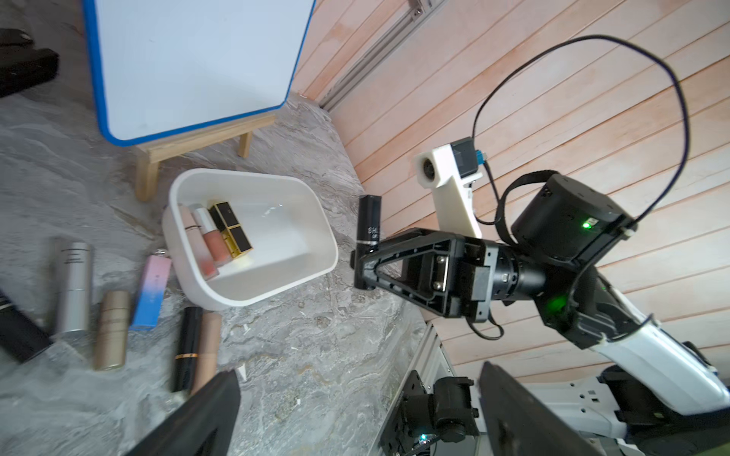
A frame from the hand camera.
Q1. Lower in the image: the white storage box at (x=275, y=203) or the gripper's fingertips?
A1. the gripper's fingertips

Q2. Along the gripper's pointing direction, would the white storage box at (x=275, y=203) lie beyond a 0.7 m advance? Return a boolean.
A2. false

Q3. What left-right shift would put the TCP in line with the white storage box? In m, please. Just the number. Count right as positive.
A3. -0.145

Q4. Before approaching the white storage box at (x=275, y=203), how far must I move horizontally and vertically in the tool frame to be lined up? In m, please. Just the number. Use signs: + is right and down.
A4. [-0.145, 0.070]

